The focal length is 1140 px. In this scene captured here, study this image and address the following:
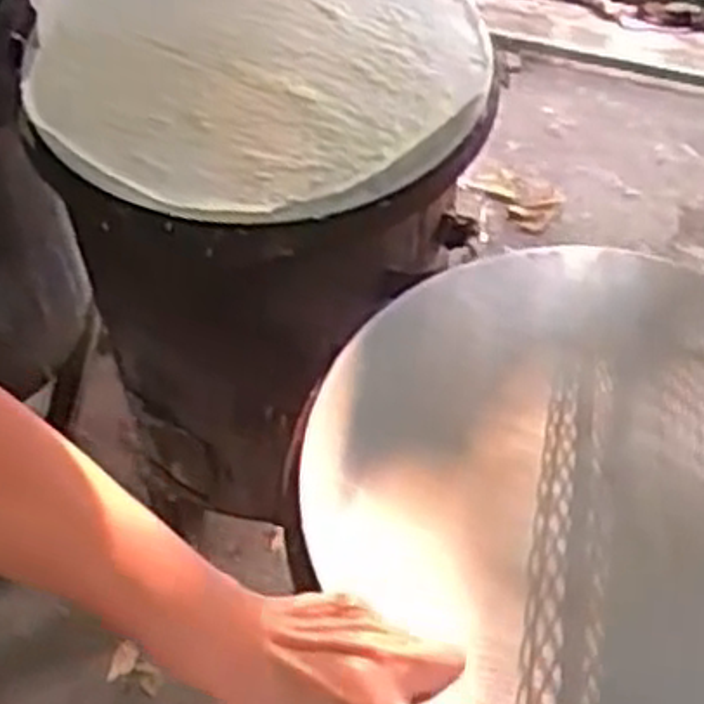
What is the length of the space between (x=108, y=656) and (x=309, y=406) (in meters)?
0.90

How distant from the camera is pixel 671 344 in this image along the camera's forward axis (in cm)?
81.1

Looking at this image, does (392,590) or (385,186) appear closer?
(392,590)

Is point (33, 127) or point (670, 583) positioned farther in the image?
point (33, 127)

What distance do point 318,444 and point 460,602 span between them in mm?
143

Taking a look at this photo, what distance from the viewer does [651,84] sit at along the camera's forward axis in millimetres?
2260

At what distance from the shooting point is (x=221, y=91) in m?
1.01

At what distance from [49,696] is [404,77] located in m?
0.98

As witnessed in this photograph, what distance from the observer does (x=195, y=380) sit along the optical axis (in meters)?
1.14

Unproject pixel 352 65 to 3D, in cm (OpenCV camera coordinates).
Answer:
(0.1, -25.7, 102.9)

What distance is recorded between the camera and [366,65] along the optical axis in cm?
103.2

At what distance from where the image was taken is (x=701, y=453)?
0.75 meters

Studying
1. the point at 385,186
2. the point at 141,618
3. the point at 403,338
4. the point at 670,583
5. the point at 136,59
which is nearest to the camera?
the point at 141,618

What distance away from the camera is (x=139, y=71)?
1.02m

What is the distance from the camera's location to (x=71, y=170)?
96.5 centimetres

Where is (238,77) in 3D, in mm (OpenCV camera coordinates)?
(-100, -243, 1019)

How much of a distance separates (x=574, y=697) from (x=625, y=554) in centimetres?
10.8

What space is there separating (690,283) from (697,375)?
9.0 cm

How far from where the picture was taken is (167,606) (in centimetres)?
51.2

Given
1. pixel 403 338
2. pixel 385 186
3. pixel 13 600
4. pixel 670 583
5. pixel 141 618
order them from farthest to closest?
pixel 13 600, pixel 385 186, pixel 403 338, pixel 670 583, pixel 141 618

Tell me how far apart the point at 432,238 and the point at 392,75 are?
0.15 meters

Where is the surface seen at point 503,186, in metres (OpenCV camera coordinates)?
(0.278, -0.303, 2.083)

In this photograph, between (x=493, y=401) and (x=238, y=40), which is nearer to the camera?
(x=493, y=401)
